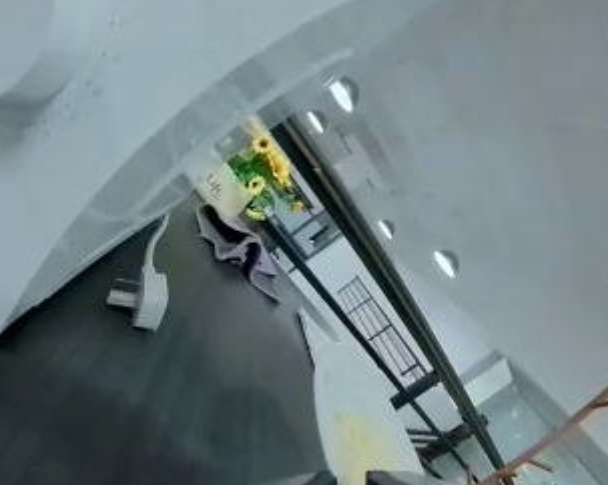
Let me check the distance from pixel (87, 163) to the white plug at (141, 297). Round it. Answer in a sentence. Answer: The segment joining pixel (87, 163) and the white plug at (141, 297) has a length of 13 centimetres.
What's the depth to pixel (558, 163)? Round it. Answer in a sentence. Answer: The camera is separated from pixel (558, 163) by 259 centimetres.
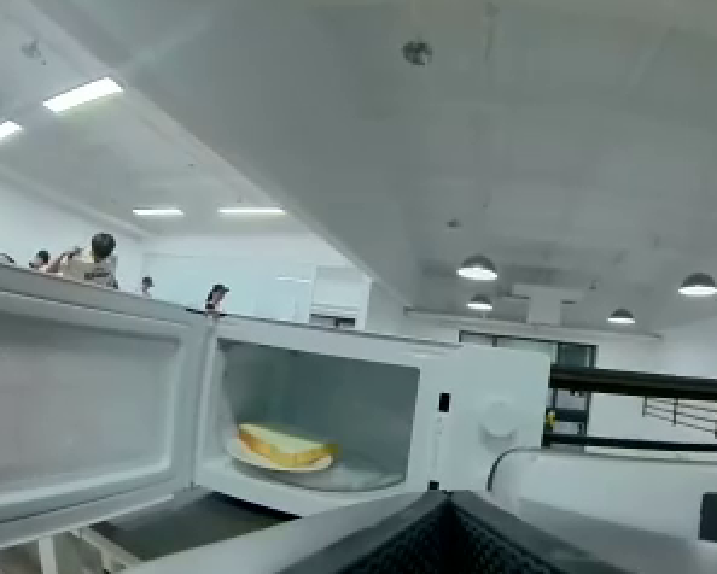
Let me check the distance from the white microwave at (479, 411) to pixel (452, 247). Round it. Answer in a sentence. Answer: The segment joining the white microwave at (479, 411) and pixel (452, 247) has a length of 539 centimetres.
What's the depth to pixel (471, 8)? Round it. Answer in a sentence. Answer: The camera is separated from pixel (471, 8) by 227 centimetres.
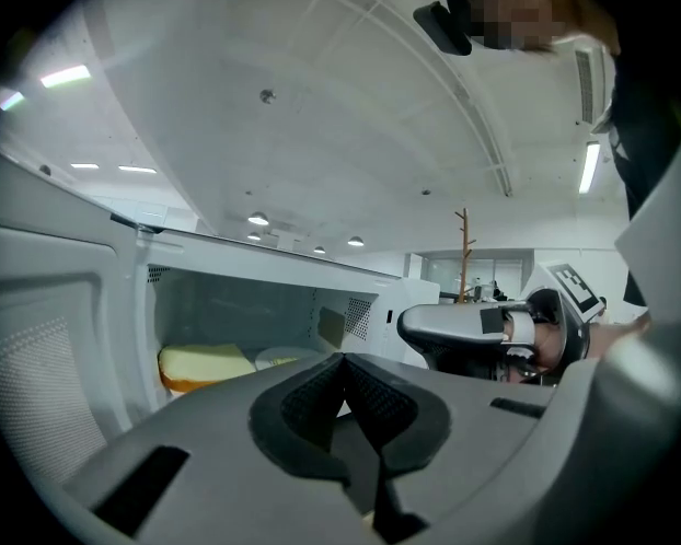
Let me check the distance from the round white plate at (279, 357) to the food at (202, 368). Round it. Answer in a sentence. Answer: The segment joining the round white plate at (279, 357) and the food at (202, 368) has a length of 15 centimetres.
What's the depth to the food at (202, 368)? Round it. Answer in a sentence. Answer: The camera is separated from the food at (202, 368) by 16 centimetres.
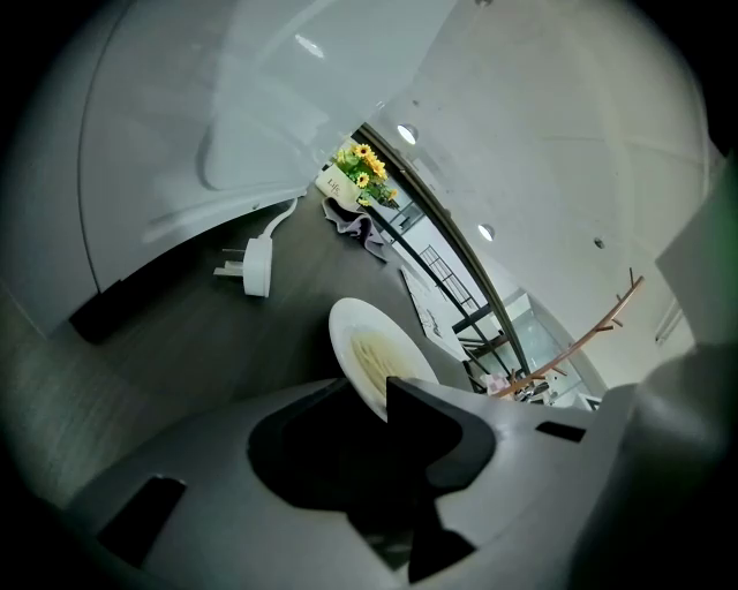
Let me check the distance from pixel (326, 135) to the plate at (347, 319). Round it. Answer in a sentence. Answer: The segment joining pixel (326, 135) and the plate at (347, 319) has a length of 18 centimetres.
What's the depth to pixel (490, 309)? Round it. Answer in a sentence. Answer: The camera is separated from pixel (490, 309) by 99 centimetres.
